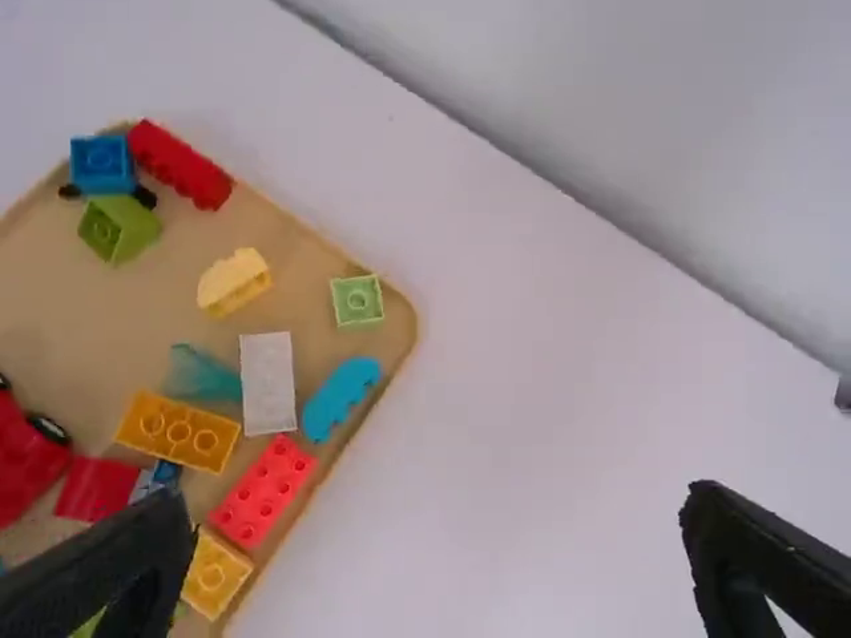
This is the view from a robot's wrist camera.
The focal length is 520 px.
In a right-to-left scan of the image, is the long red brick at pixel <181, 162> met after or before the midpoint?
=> After
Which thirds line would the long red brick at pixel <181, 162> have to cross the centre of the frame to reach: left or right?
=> Right
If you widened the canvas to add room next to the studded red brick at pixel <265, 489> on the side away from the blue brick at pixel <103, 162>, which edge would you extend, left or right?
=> Right
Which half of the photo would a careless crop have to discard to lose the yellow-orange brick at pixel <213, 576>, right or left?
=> Left
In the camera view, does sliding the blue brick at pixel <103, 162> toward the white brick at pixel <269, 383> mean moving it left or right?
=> Right
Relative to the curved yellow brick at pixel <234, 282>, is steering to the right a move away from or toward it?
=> Away from
